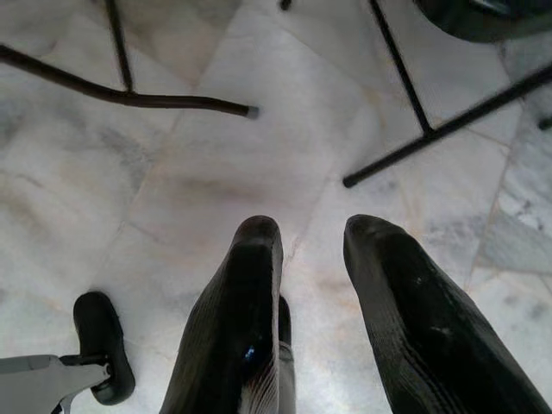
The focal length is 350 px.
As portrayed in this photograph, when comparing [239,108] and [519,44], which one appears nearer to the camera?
[239,108]

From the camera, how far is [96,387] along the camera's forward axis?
59.5 cm

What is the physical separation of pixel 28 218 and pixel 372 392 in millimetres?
718

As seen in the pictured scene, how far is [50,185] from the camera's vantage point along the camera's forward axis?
0.683 metres

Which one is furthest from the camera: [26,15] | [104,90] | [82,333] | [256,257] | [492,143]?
[26,15]

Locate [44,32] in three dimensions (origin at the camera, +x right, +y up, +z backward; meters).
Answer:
(-0.534, 0.395, -0.807)

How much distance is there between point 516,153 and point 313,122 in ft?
1.366

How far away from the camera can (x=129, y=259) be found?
2.149ft

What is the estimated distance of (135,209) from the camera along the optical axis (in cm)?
67.3

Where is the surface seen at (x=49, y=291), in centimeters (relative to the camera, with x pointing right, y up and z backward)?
(-41.8, -16.4, -64.5)

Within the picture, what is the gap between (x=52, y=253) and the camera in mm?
658

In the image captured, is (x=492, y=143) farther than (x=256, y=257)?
Yes

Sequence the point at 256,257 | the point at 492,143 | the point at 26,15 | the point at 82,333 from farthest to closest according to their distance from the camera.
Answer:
the point at 26,15 → the point at 492,143 → the point at 82,333 → the point at 256,257

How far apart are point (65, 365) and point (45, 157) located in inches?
16.44

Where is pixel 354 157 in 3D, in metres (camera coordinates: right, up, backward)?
(0.156, 0.091, -0.692)

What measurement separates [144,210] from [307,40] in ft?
1.607

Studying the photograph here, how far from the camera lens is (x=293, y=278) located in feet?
2.137

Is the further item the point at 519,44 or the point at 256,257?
the point at 519,44

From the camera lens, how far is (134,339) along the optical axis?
2.065 ft

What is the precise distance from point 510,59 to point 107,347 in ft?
3.225

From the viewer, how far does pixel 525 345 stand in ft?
2.122

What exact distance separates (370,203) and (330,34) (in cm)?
37.6

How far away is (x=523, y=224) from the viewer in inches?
26.89
